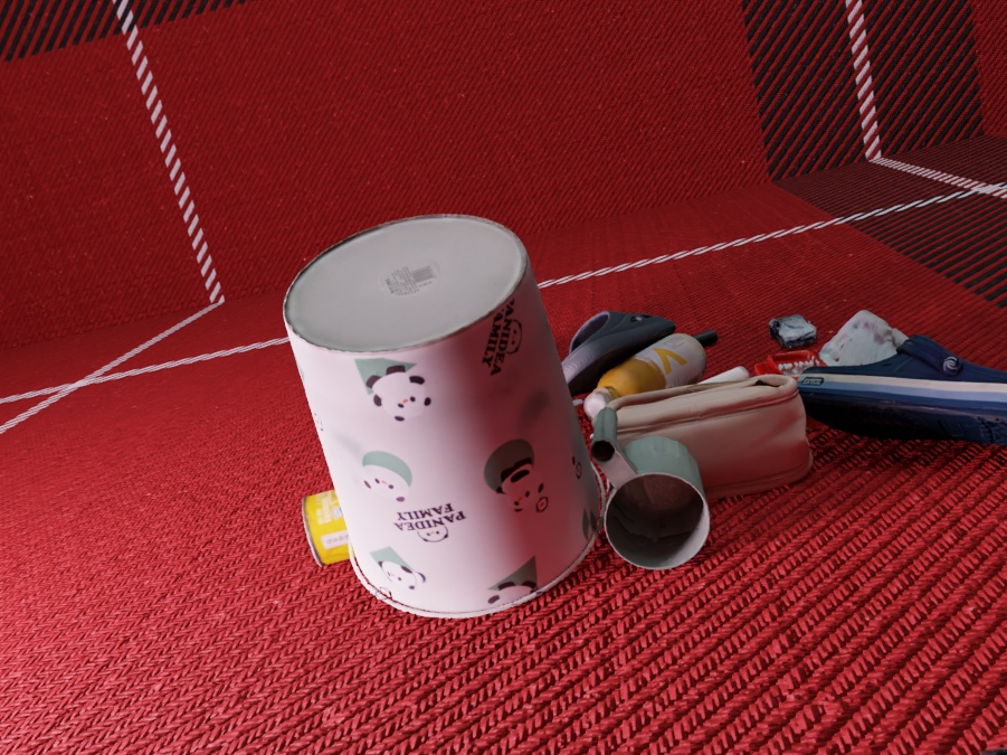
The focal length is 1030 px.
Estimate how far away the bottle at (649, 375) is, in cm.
120.7
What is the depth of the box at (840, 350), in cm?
111.3
